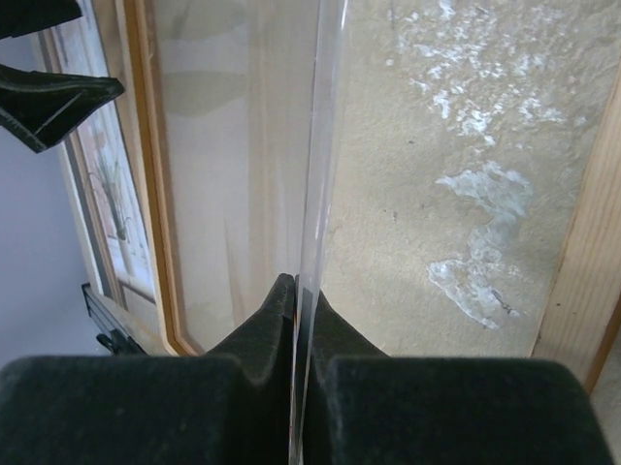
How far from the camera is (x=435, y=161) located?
157 millimetres

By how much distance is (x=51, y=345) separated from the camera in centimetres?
80.3

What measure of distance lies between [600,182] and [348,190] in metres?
0.099

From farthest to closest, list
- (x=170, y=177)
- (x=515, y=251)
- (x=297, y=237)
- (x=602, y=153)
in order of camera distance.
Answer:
(x=170, y=177) → (x=297, y=237) → (x=515, y=251) → (x=602, y=153)

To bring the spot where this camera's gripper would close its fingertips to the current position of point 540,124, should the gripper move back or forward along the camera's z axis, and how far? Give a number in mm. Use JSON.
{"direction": "back", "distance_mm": 23}

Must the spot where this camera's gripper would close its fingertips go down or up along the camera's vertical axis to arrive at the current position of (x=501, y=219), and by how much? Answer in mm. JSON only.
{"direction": "up", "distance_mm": 22}

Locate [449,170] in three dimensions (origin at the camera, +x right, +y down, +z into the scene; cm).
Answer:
(5.0, -2.3, 15.3)

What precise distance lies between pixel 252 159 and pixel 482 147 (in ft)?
0.463

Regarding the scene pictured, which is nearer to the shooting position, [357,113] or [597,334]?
[597,334]

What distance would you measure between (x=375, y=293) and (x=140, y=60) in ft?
0.855

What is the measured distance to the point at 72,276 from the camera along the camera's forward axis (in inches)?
31.57

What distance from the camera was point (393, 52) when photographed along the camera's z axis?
0.159 meters

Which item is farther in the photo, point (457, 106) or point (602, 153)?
point (457, 106)

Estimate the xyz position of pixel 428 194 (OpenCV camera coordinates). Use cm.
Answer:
(4.5, -1.5, 16.3)

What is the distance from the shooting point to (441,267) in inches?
6.56

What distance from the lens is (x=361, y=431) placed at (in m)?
0.031

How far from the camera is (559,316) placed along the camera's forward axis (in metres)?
0.136

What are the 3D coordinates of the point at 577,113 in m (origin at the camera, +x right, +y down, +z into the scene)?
(0.074, -0.033, 0.119)

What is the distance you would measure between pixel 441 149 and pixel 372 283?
0.236ft

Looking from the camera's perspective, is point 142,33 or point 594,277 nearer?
point 594,277

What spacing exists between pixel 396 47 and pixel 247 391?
148mm

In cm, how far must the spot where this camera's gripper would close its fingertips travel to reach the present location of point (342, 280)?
6.8

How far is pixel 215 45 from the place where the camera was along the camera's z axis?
249 millimetres

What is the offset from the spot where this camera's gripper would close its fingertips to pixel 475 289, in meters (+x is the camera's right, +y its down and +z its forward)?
(0.066, 0.003, 0.007)

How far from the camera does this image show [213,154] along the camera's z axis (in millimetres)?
283

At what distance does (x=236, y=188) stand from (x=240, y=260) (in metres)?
0.051

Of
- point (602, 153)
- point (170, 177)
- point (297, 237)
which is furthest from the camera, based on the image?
point (170, 177)
